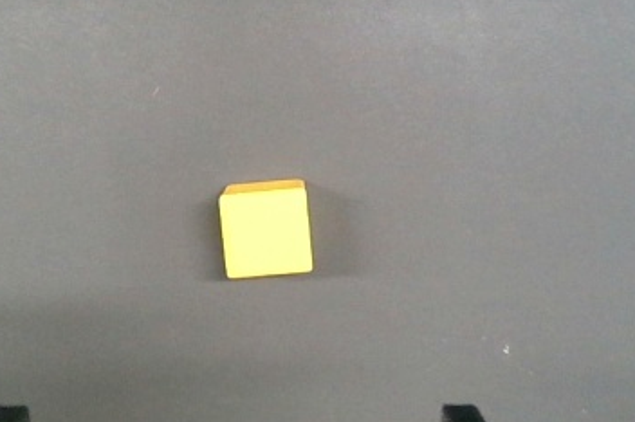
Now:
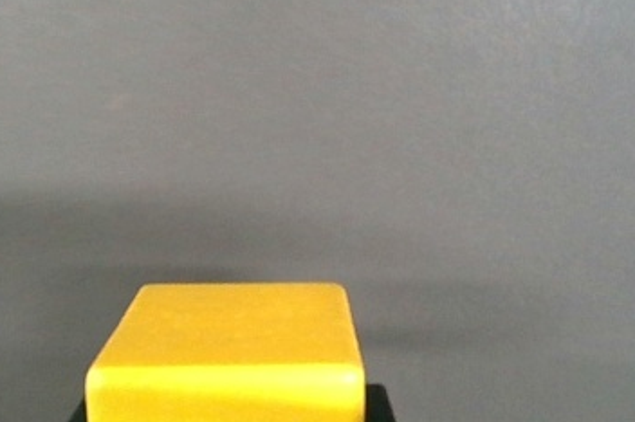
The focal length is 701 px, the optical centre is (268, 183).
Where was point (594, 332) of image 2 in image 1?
[431, 209]
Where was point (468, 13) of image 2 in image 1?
[340, 31]
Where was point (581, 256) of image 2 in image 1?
[418, 164]
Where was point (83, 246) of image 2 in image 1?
[132, 176]
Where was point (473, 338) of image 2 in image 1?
[361, 216]
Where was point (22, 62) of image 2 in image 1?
[94, 72]
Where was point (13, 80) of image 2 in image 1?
[89, 83]
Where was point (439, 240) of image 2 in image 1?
[336, 160]
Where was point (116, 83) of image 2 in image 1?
[147, 81]
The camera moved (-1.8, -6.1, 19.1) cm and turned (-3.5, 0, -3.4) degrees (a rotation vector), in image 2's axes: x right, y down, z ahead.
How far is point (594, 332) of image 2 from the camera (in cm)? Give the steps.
In image 1: (431, 209)
Lens distortion: small
With the camera's turn undone = (431, 209) rotated by (3.5, 0, 3.4) degrees = (430, 176)
Disparity in x = 430 − 594 = -164 px
Pixels from centre = 430 − 268 = 162 px
Depth = (focal length × move right − pixels from centre × move ahead) ÷ disparity = (701 × (-1.8) − 162 × 19.1) ÷ (-164) = (-1261.8 − 3094.2) ÷ (-164) = -4356 ÷ (-164) = 26.6 cm
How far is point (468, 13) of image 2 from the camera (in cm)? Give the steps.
In image 1: (340, 31)
Lens distortion: small
With the camera's turn undone = (340, 31) rotated by (3.5, 0, 3.4) degrees = (351, -10)
Disparity in x = 351 − 468 = -117 px
Pixels from centre = 351 − 268 = 83 px
Depth = (focal length × move right − pixels from centre × move ahead) ÷ disparity = (701 × (-1.8) − 83 × 19.1) ÷ (-117) = (-1261.8 − 1585.3) ÷ (-117) = -2847.1 ÷ (-117) = 24.3 cm
